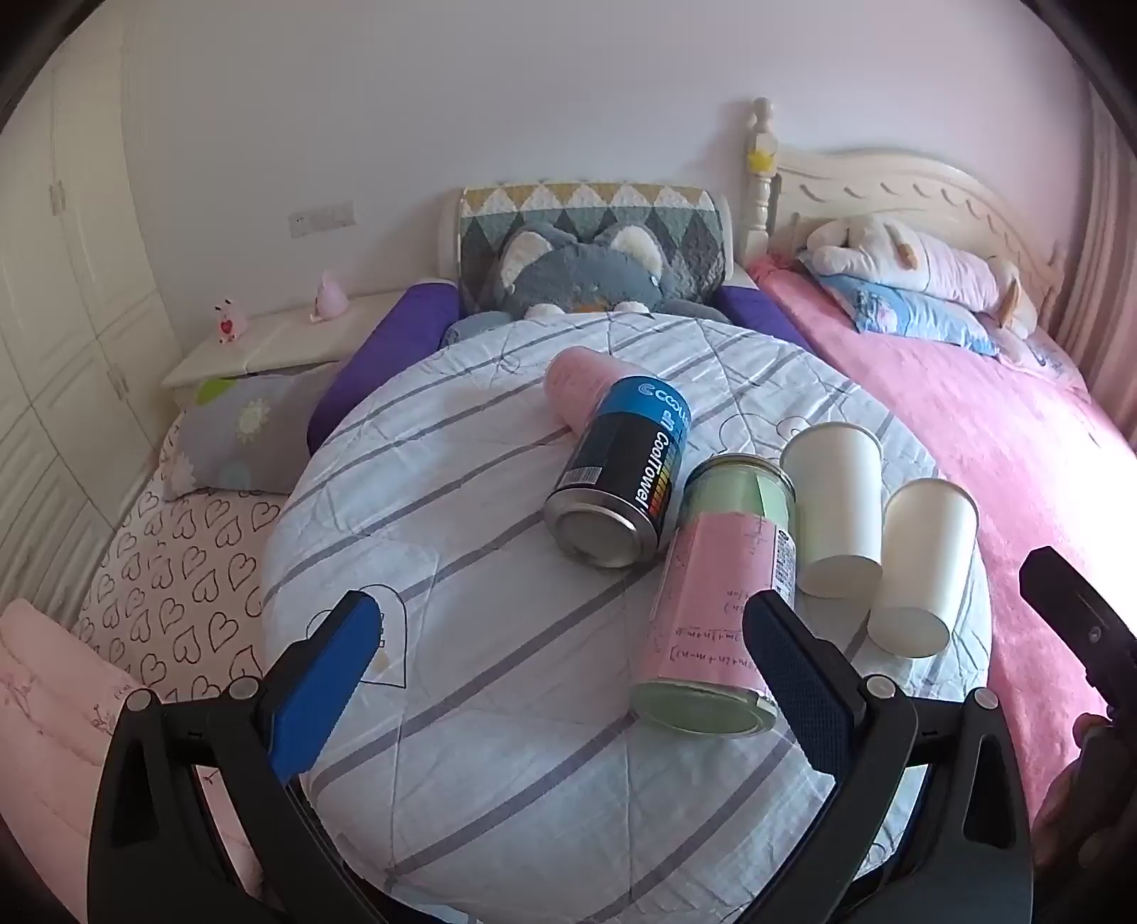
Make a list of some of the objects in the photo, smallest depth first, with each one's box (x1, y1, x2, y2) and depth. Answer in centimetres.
pink cylinder: [632, 512, 794, 734]; 14.4 cm
black blue can: [544, 375, 691, 568]; 21.6 cm
white paper cup: [780, 421, 882, 602]; 21.8 cm
pink cylinder: [544, 345, 650, 435]; 30.9 cm
gray floral pillow: [164, 363, 338, 500]; 87.9 cm
gray plush toy: [495, 222, 726, 322]; 90.6 cm
pink pig figurine: [310, 272, 349, 323]; 113.4 cm
pink pig figurine: [215, 299, 249, 344]; 116.3 cm

